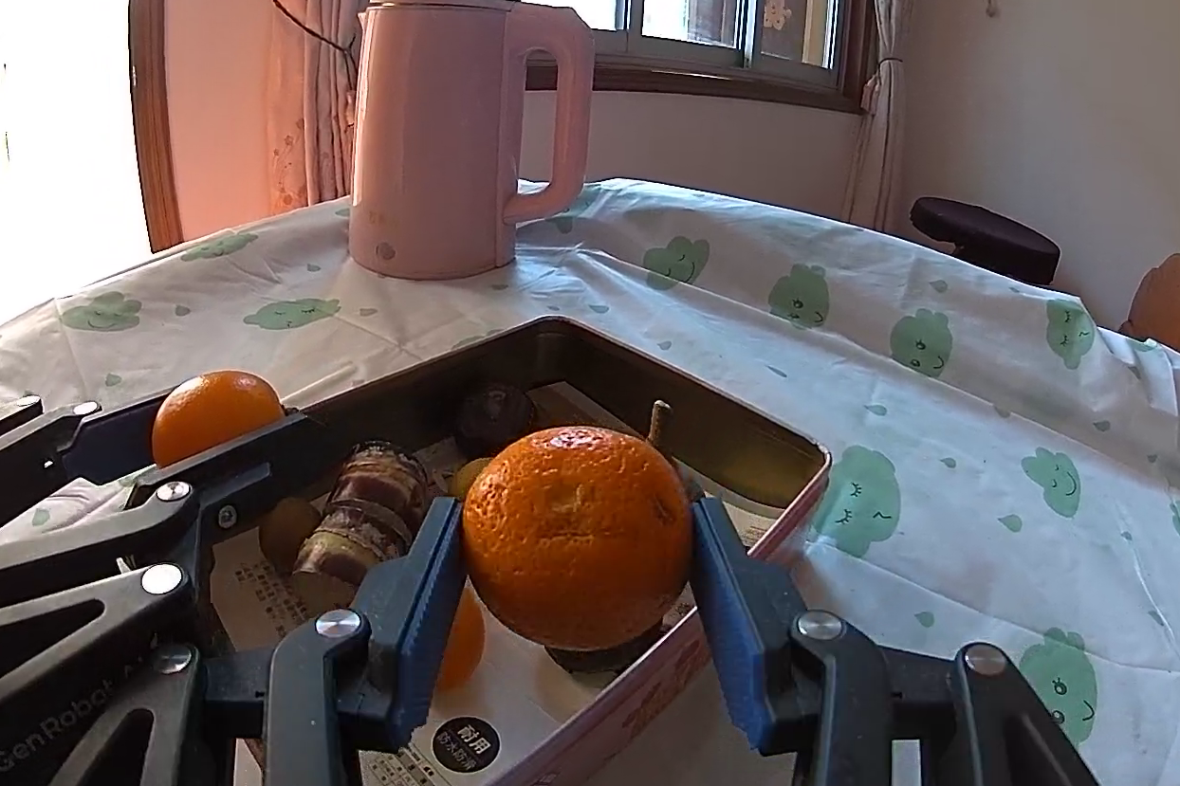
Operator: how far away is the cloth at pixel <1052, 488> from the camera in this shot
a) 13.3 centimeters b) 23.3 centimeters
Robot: b
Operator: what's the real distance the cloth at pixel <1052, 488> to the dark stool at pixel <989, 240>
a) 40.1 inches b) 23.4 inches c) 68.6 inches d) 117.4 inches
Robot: c
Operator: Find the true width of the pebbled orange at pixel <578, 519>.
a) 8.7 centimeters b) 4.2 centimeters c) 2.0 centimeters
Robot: b
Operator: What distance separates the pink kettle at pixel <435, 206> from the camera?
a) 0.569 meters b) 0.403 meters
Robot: b
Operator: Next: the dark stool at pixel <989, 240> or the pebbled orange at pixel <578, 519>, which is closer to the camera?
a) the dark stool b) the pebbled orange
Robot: b
